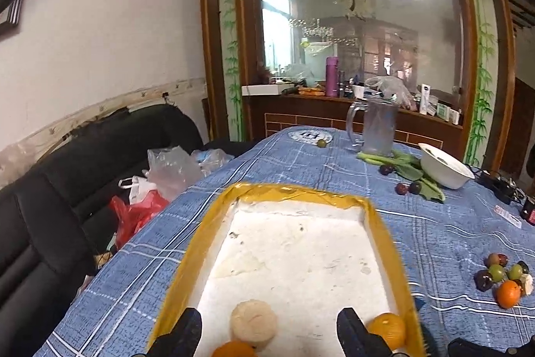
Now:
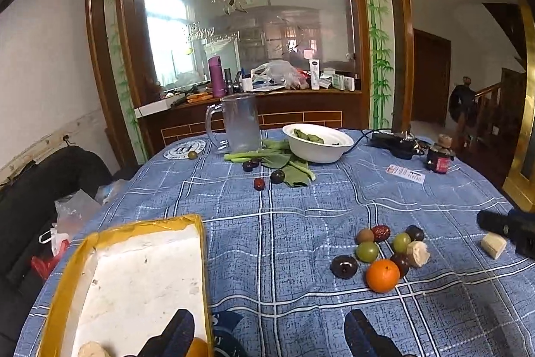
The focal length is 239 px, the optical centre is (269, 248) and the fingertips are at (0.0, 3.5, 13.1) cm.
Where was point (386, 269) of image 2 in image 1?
[514, 288]
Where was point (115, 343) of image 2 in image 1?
[275, 306]
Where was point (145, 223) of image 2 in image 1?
[307, 190]
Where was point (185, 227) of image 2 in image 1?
[349, 207]
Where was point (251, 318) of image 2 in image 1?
[429, 306]
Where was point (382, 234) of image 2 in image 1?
[503, 262]
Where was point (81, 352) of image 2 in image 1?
[240, 311]
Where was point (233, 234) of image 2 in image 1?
[392, 227]
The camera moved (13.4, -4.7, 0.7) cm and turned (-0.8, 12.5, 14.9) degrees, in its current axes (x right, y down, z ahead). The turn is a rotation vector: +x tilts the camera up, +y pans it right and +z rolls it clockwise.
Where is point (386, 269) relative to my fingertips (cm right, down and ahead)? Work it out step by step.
Match in image 1: (514, 288)
Lens distortion: too large to triangulate
Estimated depth ≈ 21.3 cm
Right of the camera ≈ 11.4 cm
Down from the camera ≈ 2.0 cm
From the fingertips = (right, down, depth) - fingertips = (11.4, 2.0, 21.3) - (0.0, 3.5, 13.1) = (11.4, -1.5, 8.2) cm
Between the fingers? no
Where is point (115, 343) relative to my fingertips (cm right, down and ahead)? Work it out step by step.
Match in image 1: (275, 306)
Lens distortion: too large to triangulate
Estimated depth ≈ 20.0 cm
Right of the camera ≈ -16.4 cm
Down from the camera ≈ 10.1 cm
From the fingertips = (right, down, depth) - fingertips = (-16.4, 10.1, 20.0) - (0.0, 3.5, 13.1) = (-16.4, 6.6, 6.9) cm
Between the fingers? no
